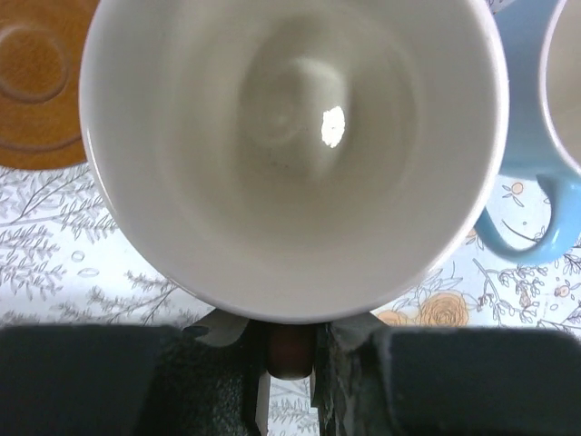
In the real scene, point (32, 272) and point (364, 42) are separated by 215 millimetres, point to point.
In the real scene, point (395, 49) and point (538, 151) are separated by 71 millimetres, point to point.
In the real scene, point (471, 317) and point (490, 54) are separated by 227 millimetres, point to point.
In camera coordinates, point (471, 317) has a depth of 251 millimetres.
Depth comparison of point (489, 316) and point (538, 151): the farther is point (489, 316).
